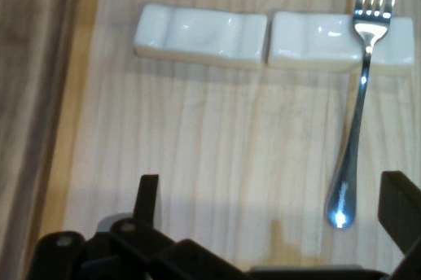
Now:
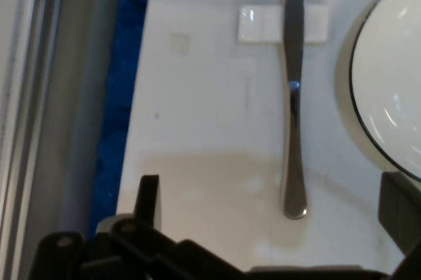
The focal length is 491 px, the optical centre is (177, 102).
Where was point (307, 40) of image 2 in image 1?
out of view
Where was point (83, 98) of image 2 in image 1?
out of view
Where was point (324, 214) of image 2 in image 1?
out of view
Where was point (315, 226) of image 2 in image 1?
out of view
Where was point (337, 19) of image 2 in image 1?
out of view
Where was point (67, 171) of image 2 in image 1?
out of view
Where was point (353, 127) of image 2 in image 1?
out of view
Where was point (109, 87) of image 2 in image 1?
out of view
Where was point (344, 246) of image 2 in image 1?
out of view
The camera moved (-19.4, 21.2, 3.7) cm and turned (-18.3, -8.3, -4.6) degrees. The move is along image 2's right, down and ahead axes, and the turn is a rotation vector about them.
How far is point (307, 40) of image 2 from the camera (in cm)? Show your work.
In image 1: out of view, so can't triangulate
Depth: about 40.6 cm
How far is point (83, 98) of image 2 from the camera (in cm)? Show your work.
In image 1: out of view, so can't triangulate
Depth: about 78.6 cm
